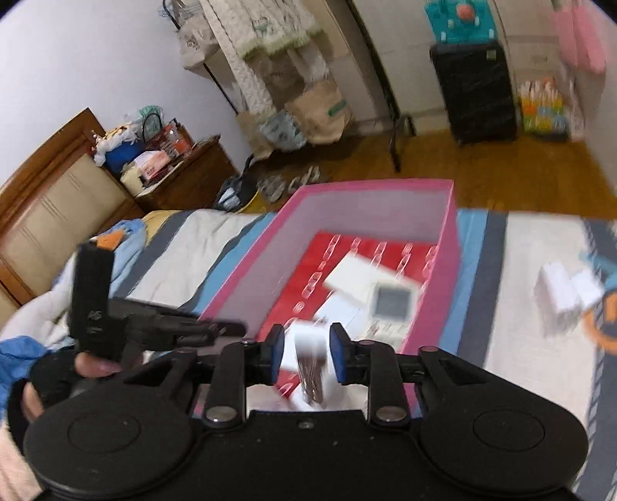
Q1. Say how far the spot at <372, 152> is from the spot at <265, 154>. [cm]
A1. 65.5

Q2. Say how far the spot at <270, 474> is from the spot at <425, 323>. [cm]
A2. 19.5

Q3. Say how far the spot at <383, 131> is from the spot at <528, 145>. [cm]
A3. 87.7

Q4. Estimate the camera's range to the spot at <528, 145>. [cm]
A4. 99.6

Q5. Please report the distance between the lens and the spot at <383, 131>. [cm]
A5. 157.7

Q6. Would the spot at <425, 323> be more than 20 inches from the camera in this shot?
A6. nope

